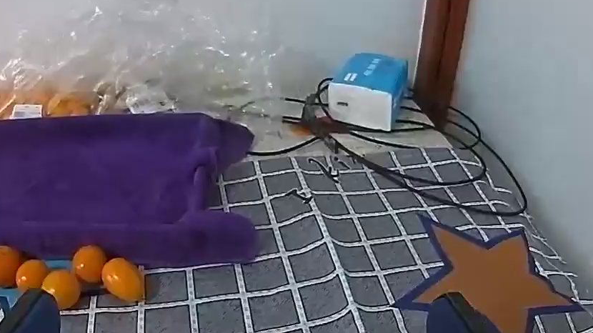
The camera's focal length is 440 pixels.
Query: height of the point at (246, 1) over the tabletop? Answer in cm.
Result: 12.6
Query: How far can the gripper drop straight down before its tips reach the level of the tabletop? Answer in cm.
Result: 19.1
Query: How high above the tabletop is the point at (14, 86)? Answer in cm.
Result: 5.1
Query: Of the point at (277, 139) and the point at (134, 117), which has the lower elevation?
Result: point at (277, 139)
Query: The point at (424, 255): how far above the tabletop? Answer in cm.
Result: 0.0
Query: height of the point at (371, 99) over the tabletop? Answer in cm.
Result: 3.8
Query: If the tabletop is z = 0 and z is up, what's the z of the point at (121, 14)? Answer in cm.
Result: 12.5
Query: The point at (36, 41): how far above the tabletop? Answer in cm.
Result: 10.8
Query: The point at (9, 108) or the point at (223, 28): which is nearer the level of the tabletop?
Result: point at (9, 108)
